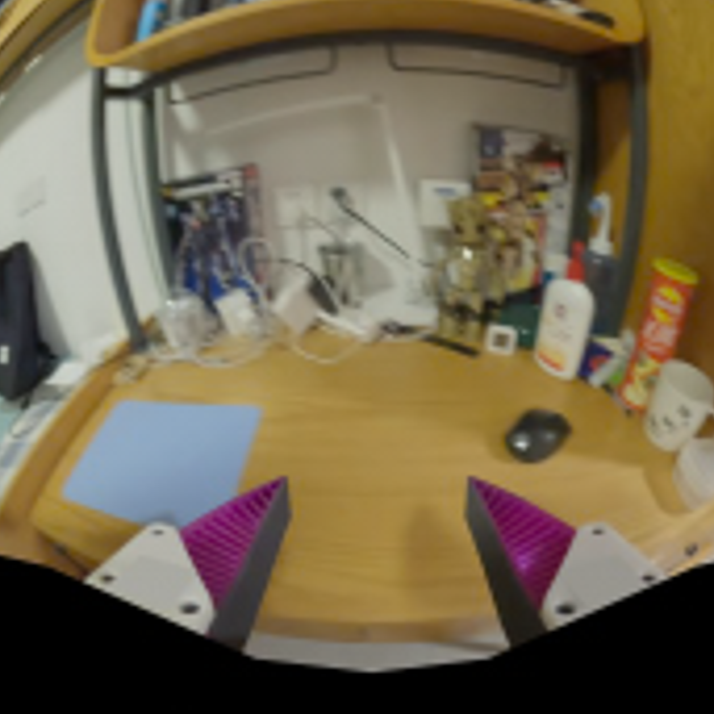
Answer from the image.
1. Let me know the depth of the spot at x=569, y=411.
0.455 m
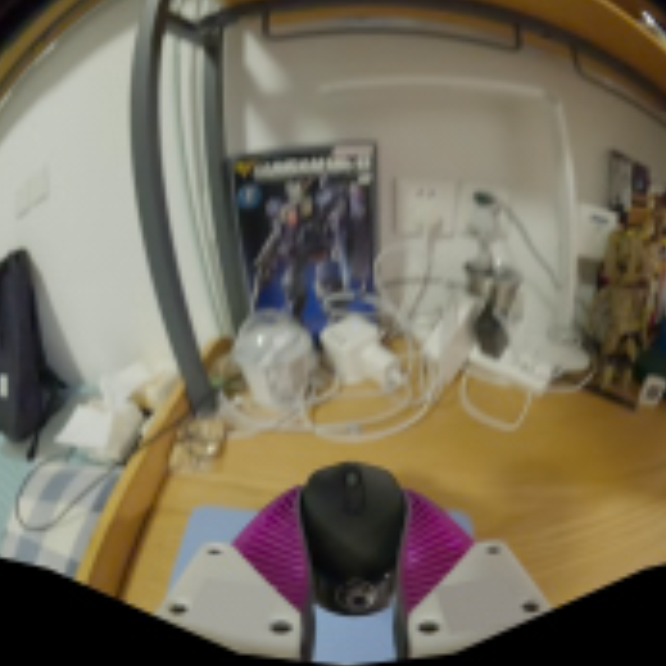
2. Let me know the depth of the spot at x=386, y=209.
0.524 m
